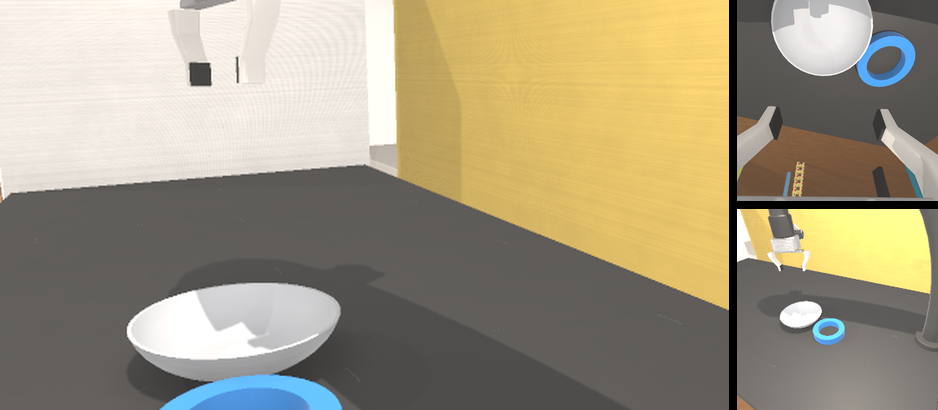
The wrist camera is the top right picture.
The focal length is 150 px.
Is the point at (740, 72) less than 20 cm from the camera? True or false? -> false
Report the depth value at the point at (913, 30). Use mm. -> 286 mm
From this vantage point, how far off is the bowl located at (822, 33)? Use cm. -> 27.6 cm
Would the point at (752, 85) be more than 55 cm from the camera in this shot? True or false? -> false
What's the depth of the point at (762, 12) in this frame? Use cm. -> 24.9 cm
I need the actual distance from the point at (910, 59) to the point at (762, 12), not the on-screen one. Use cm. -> 28.3 cm
